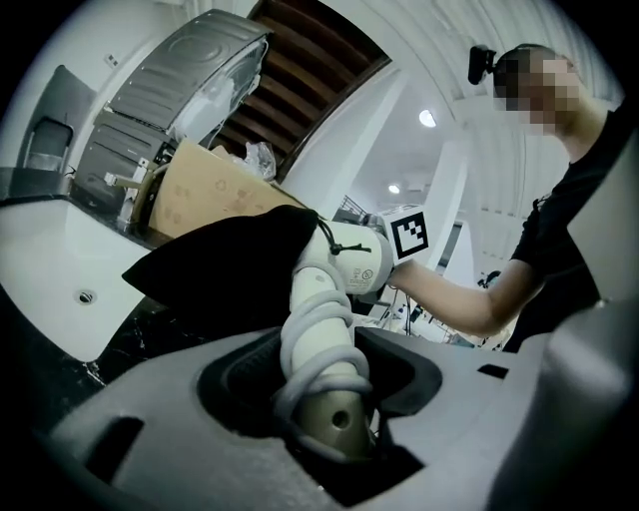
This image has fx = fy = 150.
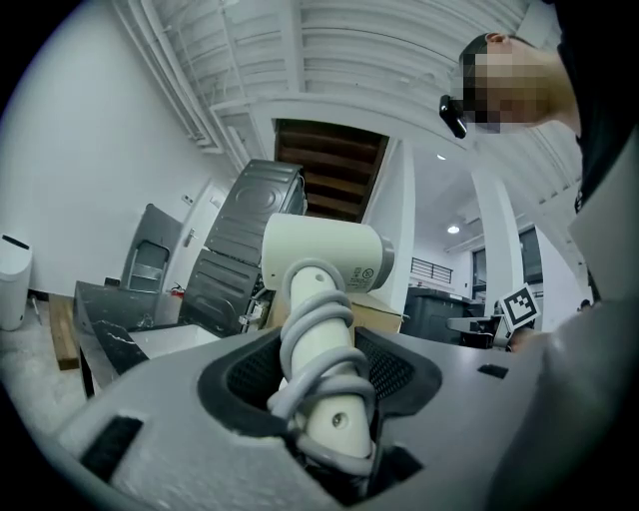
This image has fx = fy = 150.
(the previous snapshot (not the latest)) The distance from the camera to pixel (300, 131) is 155.3 cm.
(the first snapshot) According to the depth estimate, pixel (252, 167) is 45.8 cm from the camera.
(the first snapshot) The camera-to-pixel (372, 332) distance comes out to 9.4 cm.
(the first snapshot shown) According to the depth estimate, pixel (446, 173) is 105.9 cm from the camera.
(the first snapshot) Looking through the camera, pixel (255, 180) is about 36.8 cm away.
